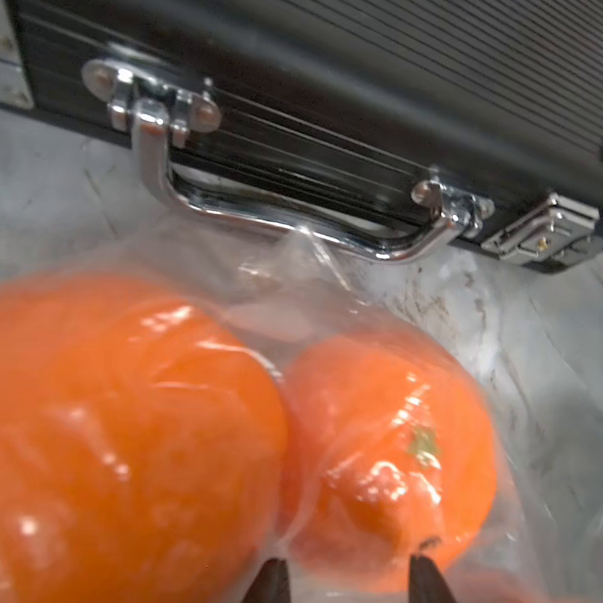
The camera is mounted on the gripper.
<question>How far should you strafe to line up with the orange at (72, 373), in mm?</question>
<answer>left 56 mm</answer>
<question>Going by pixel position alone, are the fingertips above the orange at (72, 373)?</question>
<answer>no</answer>
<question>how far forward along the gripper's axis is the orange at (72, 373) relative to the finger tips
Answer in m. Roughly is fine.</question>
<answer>0.01 m</answer>
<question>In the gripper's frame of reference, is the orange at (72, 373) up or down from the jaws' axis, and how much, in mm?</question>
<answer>up 45 mm</answer>
